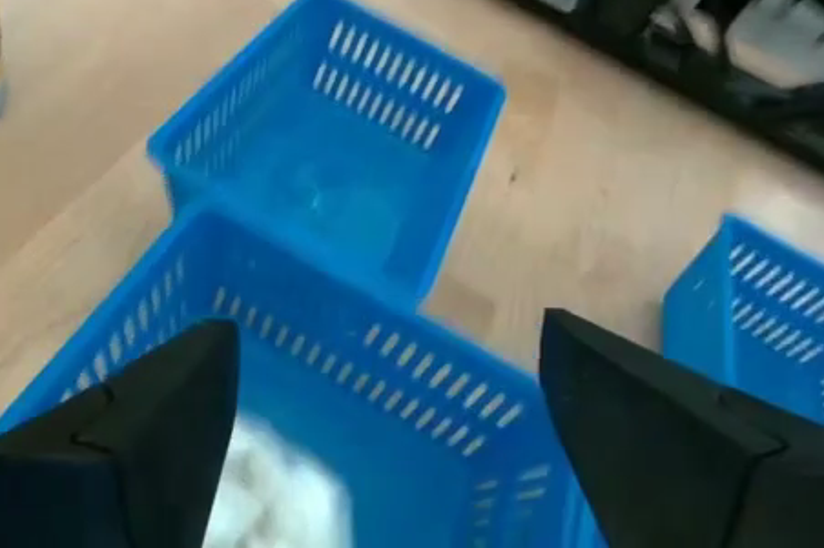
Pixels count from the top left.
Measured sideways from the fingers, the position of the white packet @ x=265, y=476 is 3.4 centimetres left.
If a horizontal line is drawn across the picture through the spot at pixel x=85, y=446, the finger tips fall above it.
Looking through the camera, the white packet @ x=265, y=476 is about 20.5 centimetres away.
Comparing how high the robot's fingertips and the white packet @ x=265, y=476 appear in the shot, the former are higher.
